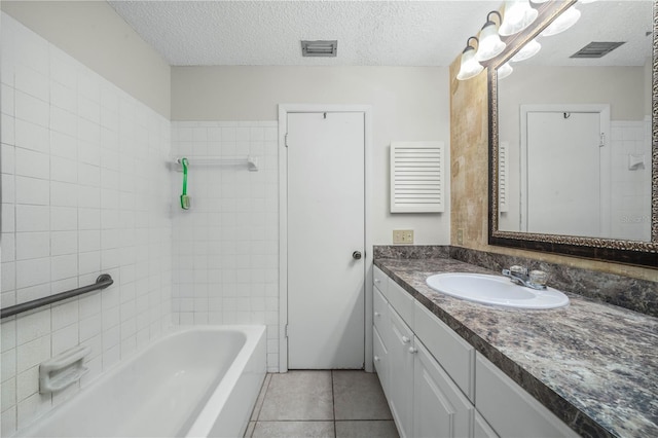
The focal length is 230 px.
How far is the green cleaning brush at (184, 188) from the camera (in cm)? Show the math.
Opposite edges: (185, 157), (185, 210)
Physical size parallel to the image plane: about 37.3 cm
Apparent size = 210 - 157 = 53 px
Distance = focal length * physical size / apparent size = 230 * 37.3 / 53 = 161.9 cm
